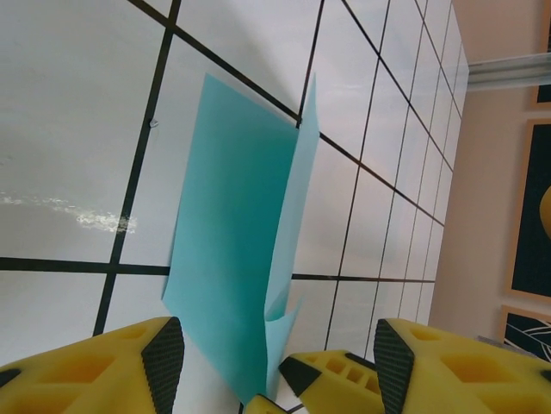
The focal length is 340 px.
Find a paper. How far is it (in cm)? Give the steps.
Position in the image: (250, 163)
Edges: (221, 375), (255, 103)
Size in pixels = √((255 − 221)² + (375 − 103)²) = 274 px
True size ≈ 14.9 cm
Depth = focal length × true size ÷ size in pixels = 340 × 14.9 ÷ 274 = 18.5 cm
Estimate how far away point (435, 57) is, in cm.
44.7
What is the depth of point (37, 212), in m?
0.109
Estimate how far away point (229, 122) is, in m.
0.170
